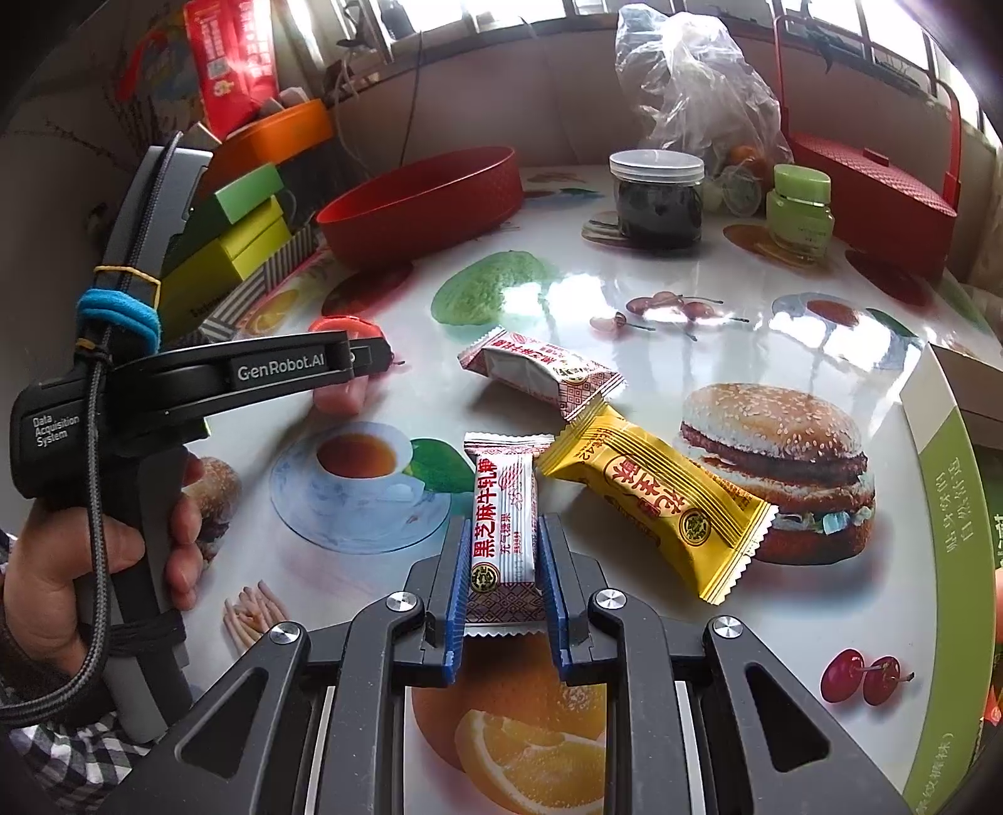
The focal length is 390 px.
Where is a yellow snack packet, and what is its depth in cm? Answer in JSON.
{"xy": [708, 527], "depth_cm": 10.0}
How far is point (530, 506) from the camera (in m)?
0.12
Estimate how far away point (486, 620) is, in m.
0.10
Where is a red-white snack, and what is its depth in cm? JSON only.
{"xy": [548, 372], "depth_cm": 15.3}
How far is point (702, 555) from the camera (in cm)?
9.6
